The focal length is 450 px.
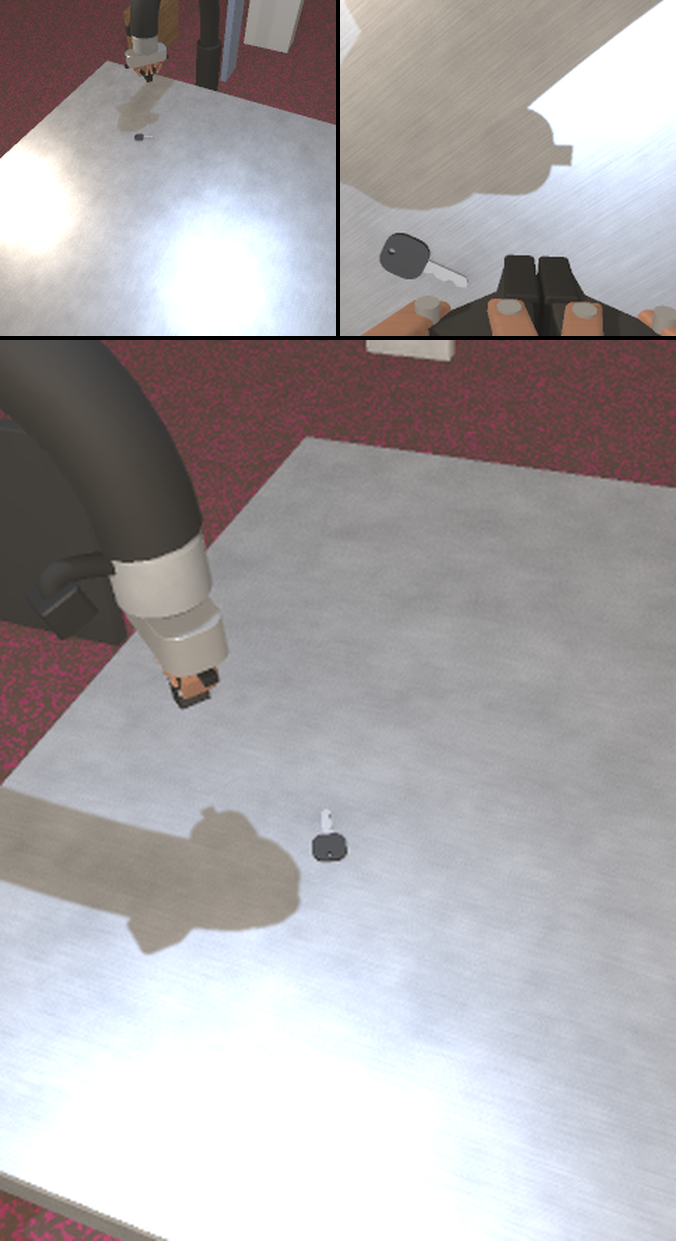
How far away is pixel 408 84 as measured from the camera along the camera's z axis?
223mm

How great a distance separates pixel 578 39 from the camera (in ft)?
0.71

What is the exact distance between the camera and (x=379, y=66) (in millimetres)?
220

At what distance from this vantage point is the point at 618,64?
219mm

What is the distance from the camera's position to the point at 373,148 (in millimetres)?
233

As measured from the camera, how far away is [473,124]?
228mm

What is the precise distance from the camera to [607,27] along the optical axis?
0.21m

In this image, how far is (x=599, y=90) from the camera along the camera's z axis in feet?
0.73
